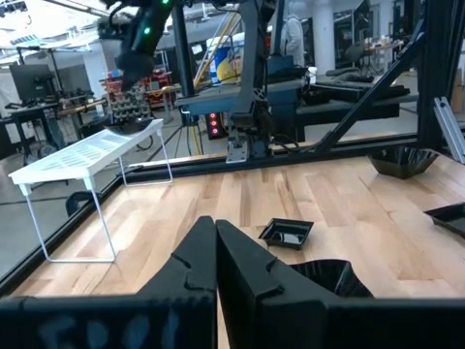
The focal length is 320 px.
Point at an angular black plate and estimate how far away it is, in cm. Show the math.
Location: (287, 232)
Edges: (265, 229), (307, 236)
Size in pixels = √((307 − 265)² + (236 − 229)²) = 43 px
Actual size ≈ 5.7 cm
Depth = focal length × actual size ÷ size in pixels = 320 × 5.7 ÷ 43 = 42.4 cm
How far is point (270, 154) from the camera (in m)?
0.718
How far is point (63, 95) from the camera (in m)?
4.161
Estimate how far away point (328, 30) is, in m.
3.379
